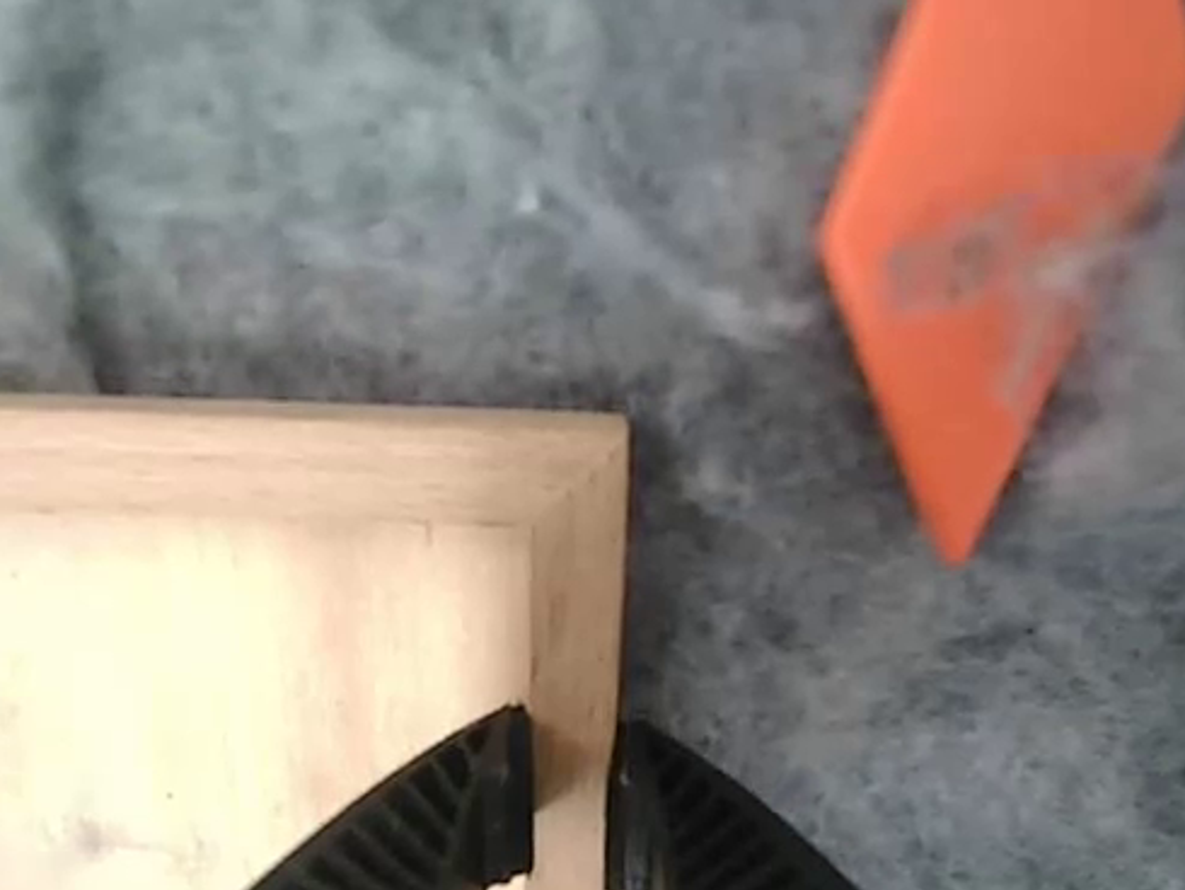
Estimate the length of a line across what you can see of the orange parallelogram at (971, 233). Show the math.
True size ≈ 2.6 cm
Edges: (840, 171), (1091, 291)
Apparent size = sqrt((1091 - 840)^2 + (291 - 171)^2) = 278 px
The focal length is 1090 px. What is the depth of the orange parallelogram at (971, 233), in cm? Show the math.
Depth = focal length * true size / apparent size = 1090 * 2.6 / 278 = 10.2 cm
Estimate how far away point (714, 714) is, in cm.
12.4
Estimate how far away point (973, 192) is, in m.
0.099
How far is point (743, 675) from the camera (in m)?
0.123
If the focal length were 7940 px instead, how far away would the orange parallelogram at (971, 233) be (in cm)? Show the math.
Depth = focal length * true size / apparent size = 7940 * 2.6 / 278 = 74.3 cm
